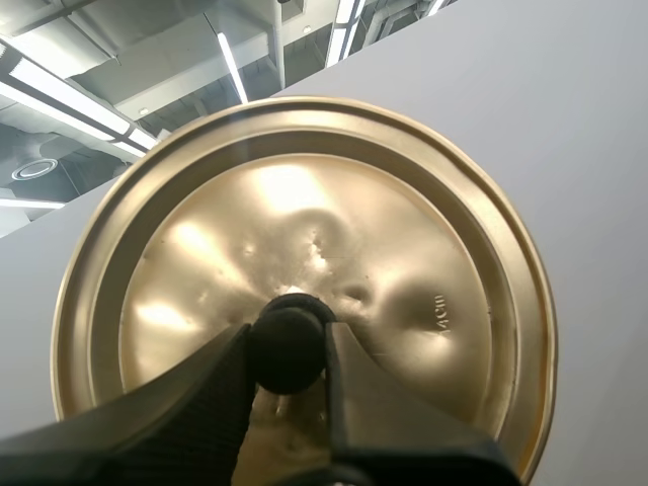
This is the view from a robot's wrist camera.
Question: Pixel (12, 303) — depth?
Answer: That's 362 mm.

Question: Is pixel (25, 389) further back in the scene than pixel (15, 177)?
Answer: no

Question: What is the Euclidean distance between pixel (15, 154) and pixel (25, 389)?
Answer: I get 1769 mm.

